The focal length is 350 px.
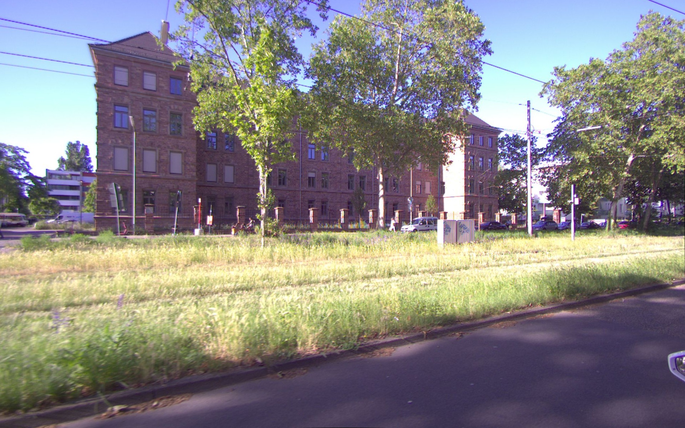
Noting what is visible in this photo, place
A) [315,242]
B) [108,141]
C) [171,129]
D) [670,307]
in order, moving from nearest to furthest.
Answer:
[670,307], [315,242], [108,141], [171,129]

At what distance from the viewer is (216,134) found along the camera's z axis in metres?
42.5

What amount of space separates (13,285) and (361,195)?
40806mm

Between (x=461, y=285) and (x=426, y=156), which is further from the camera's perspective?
(x=426, y=156)

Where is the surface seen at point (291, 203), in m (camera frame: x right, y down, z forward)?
(-7.29, -1.72, 47.45)

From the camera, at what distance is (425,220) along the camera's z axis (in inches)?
1332

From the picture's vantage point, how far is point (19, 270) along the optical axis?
8.62 metres

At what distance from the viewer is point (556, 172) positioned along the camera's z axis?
125 feet

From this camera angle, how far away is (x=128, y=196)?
109ft

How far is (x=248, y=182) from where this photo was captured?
4442 centimetres

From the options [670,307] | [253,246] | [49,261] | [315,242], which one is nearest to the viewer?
[670,307]

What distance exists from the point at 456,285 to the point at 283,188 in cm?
4211

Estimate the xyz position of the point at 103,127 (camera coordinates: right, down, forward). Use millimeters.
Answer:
(-22172, -7866, 32190)

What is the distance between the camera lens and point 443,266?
972 cm

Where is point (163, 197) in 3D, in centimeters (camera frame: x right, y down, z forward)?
(-1796, -186, 3468)

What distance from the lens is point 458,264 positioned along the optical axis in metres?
10.1

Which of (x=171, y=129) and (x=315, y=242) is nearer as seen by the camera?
(x=315, y=242)

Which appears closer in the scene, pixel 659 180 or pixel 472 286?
pixel 472 286

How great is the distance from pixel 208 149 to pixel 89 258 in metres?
34.3

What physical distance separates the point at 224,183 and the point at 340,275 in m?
38.2

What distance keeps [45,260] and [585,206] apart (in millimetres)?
84272

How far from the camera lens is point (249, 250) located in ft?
41.4

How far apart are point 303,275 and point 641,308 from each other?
6314 millimetres
